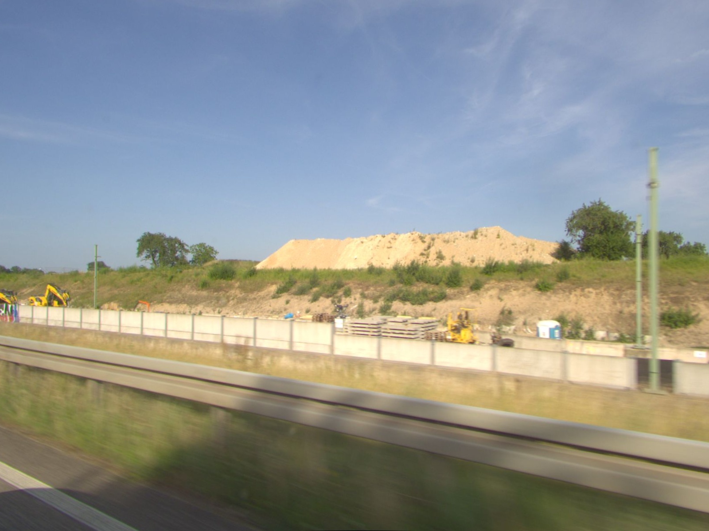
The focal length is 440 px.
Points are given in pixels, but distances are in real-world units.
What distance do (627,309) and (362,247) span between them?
45.8 metres

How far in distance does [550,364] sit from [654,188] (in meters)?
6.46

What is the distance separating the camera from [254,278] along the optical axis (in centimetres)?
6812

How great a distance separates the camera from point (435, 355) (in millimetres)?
17713

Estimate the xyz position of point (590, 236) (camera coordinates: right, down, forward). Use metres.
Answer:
(34.51, -4.12, 63.52)

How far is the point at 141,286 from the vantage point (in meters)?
70.3

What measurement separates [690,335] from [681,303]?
12.7 ft

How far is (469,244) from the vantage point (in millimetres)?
66392

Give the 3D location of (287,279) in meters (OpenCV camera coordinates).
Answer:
(-9.89, 1.98, 64.47)

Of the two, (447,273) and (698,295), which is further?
(447,273)

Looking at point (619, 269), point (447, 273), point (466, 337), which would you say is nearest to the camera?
point (466, 337)

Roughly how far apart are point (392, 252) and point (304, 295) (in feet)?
67.5

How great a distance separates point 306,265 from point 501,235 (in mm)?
32852

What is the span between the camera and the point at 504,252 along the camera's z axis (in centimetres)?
6226

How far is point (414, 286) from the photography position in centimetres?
5179

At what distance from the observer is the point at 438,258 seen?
66088 mm

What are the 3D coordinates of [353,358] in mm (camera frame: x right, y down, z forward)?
(-24, 4072, 19755)

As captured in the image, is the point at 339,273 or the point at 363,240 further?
the point at 363,240

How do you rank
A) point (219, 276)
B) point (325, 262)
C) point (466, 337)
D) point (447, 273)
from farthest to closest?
point (325, 262) → point (219, 276) → point (447, 273) → point (466, 337)

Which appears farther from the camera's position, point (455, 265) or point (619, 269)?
point (455, 265)

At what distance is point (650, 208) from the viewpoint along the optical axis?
13.8 metres

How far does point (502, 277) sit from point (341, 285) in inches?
791

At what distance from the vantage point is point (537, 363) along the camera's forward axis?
15524 millimetres
